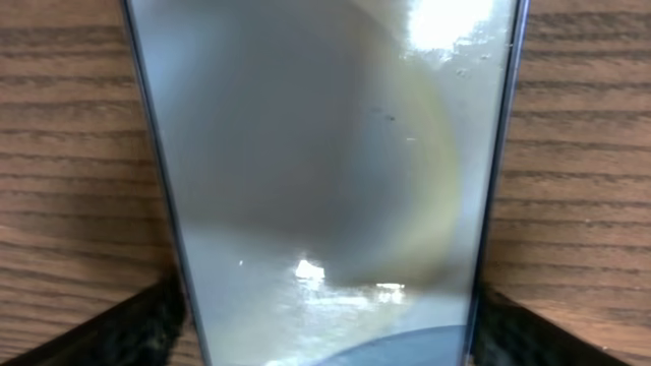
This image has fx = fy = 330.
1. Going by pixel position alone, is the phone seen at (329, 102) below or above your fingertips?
above
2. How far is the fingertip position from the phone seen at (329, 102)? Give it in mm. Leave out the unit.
57
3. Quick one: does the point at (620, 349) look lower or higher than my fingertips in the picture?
lower
